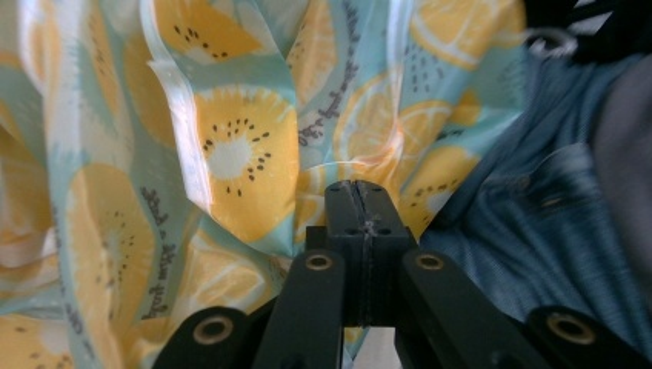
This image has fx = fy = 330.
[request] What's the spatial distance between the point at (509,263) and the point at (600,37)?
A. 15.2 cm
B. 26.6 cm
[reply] B.
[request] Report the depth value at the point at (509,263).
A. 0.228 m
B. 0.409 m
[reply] A.
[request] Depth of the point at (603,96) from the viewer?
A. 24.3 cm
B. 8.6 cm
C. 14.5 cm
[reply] A.
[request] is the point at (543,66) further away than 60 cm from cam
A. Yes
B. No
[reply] B.
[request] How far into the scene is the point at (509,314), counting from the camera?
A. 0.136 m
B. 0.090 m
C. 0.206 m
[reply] C.
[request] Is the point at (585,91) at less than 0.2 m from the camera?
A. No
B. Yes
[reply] A.
